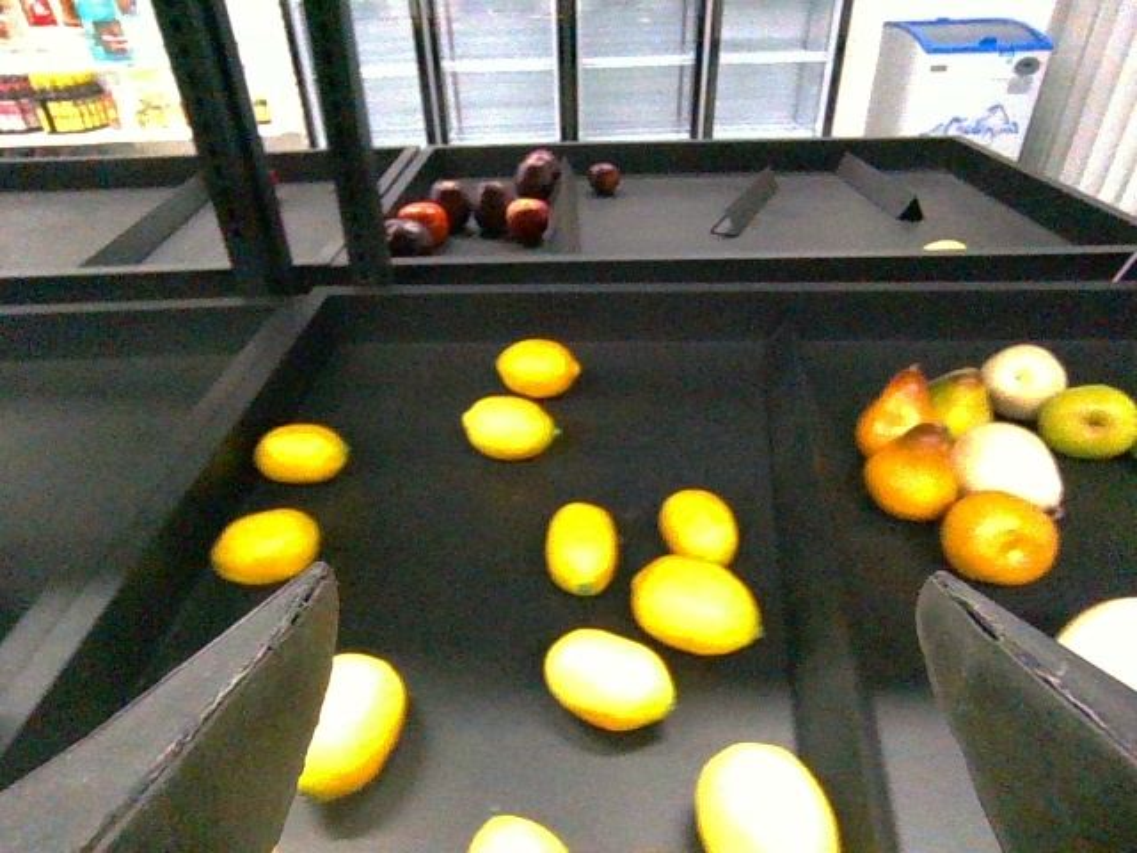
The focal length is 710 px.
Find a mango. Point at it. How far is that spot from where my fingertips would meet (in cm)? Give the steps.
Where the fingertips would meet: pixel (624, 594), depth ≈ 10.0 cm
Mango: pixel (608, 676), depth ≈ 46.2 cm
Ahead = object depth - fingertip depth = 46.2 - 10.0 = 36.2 cm
Right of the fingertips ≈ 1.8 cm
Down from the fingertips ≈ 13.5 cm
Distance = sqrt(ahead^2 + right^2 + down^2) = sqrt(36.2^2 + 1.8^2 + 13.5^2) = 38.7 cm
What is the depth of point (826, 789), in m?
0.40
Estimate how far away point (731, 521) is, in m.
0.59
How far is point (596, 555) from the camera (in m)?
0.57
